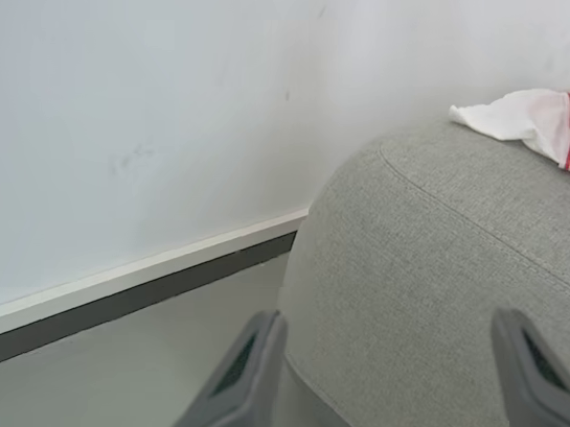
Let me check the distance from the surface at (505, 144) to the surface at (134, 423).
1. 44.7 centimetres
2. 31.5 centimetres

1. 44.7 centimetres

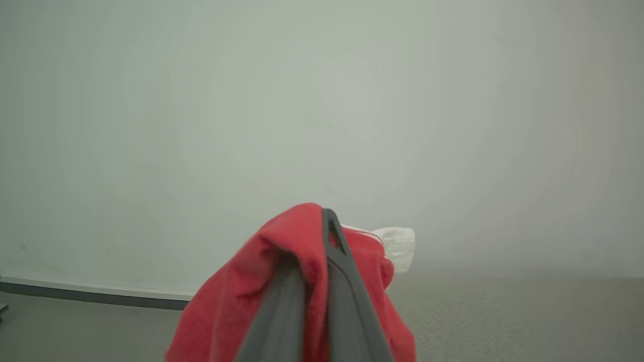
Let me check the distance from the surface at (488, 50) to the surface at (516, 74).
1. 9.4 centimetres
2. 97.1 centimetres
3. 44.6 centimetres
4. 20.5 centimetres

1. 9.4 centimetres

